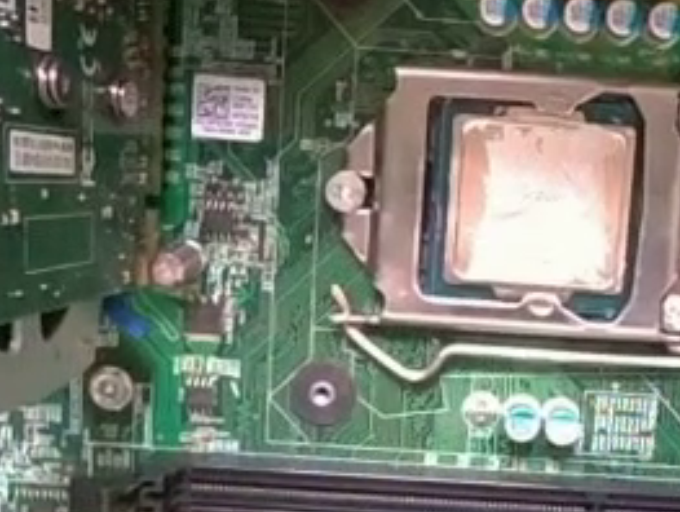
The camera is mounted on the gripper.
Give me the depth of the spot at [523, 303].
Close to 18.1 cm.

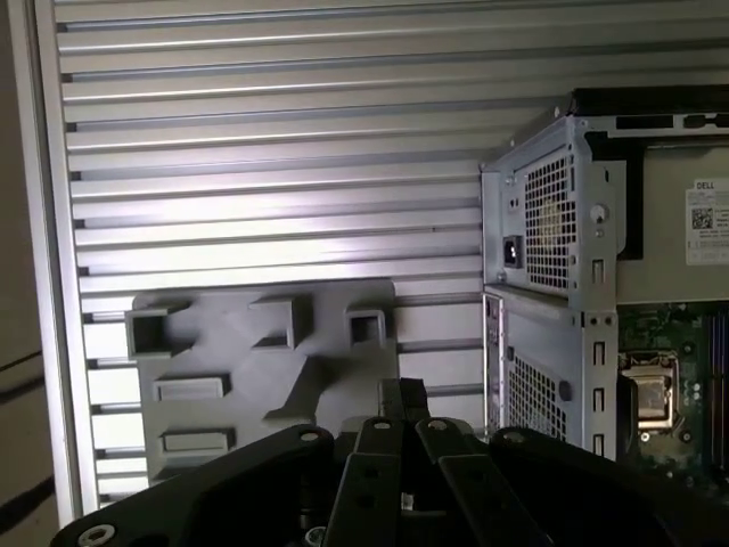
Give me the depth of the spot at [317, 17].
Close to 36.1 cm.

